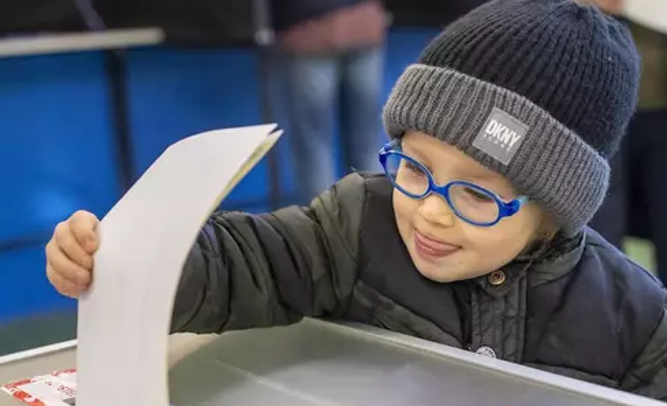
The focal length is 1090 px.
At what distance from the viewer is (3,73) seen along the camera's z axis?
3.08 metres

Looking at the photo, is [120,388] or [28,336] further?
[28,336]

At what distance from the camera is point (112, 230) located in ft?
2.43

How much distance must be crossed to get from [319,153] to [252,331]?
2.02 m

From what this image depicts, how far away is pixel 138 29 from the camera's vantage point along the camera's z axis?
315 centimetres

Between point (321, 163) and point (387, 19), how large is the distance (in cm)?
76

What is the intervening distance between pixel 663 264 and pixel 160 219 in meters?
1.39

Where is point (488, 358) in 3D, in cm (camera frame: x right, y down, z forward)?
(11, 11, 79)

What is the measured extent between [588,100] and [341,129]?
2.15 metres

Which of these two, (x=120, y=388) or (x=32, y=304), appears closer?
(x=120, y=388)

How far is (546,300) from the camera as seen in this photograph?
38.2 inches

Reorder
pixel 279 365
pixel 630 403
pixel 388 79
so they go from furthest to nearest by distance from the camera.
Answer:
pixel 388 79
pixel 279 365
pixel 630 403

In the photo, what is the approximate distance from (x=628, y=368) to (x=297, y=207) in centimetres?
34

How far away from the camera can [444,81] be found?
948mm

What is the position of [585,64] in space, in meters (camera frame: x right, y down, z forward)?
(0.22, -0.12, 0.94)

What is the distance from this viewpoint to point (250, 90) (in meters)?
3.43

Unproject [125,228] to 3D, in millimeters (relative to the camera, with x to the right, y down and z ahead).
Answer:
(-139, 17, 729)

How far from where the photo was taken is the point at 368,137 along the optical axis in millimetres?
3027

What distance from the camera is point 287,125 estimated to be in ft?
9.95

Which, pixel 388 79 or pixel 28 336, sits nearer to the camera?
pixel 28 336

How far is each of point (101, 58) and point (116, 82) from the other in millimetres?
85

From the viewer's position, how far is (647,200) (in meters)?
1.89

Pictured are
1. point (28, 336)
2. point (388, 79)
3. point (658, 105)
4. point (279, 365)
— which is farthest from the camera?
point (388, 79)
